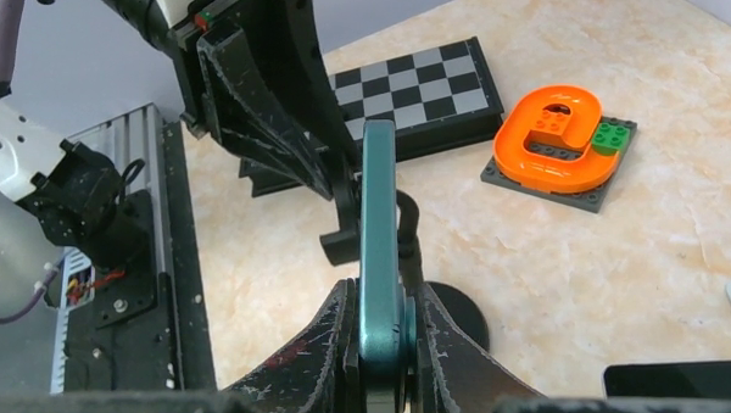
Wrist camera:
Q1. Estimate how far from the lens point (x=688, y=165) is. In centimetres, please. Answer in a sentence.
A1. It's about 51.1 centimetres away.

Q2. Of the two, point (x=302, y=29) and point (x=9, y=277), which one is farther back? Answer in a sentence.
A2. That's point (x=9, y=277).

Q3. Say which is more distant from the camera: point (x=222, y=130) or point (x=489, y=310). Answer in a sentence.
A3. Point (x=489, y=310) is deeper.

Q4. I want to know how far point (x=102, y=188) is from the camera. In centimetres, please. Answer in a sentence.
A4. I'd say 56.0 centimetres.

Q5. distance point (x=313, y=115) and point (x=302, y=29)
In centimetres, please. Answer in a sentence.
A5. They're about 5.2 centimetres apart.

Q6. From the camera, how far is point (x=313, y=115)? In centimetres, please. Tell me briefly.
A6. 32.4 centimetres.

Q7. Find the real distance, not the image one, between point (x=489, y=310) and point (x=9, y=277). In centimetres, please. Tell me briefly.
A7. Approximately 59.6 centimetres.

